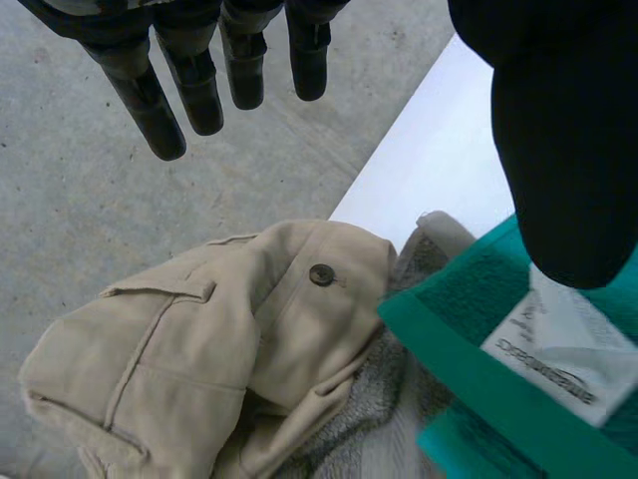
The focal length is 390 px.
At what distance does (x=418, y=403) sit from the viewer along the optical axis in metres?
0.19

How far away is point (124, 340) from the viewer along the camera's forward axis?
161 mm

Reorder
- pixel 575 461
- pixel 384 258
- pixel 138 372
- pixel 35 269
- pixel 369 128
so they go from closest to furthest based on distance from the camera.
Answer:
pixel 575 461
pixel 138 372
pixel 384 258
pixel 35 269
pixel 369 128

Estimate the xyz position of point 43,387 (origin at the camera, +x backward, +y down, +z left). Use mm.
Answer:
(-150, 56, 107)

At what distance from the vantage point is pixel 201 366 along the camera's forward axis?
16.5cm

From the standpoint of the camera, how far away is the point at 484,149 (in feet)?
1.02

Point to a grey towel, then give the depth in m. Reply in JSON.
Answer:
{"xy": [348, 419], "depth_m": 0.198}

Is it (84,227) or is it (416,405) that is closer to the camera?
(416,405)

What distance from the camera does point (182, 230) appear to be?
51.6cm

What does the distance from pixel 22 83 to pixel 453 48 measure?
0.57 meters

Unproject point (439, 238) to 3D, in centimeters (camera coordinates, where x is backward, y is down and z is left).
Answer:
(-22.6, -0.3, -6.9)

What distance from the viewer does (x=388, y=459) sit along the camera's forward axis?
0.18 m

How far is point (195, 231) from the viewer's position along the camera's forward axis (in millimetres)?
522

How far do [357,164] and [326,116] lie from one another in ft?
0.27

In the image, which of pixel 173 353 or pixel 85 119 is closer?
pixel 173 353

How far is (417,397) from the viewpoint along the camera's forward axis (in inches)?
7.62

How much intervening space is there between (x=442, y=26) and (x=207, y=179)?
0.44 metres

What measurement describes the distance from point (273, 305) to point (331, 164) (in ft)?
1.31
